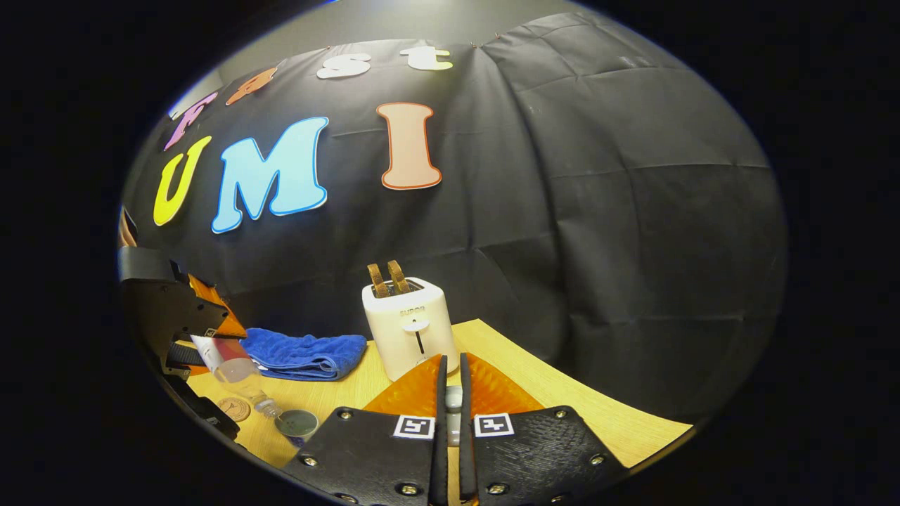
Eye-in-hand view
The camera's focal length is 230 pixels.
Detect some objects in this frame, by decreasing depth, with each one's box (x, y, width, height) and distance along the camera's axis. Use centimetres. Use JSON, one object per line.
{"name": "colorful letter cutout", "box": [376, 103, 66, 87], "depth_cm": 52.7}
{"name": "blue towel", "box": [242, 328, 124, 53], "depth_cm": 33.6}
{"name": "white toaster", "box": [361, 277, 98, 105], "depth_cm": 29.1}

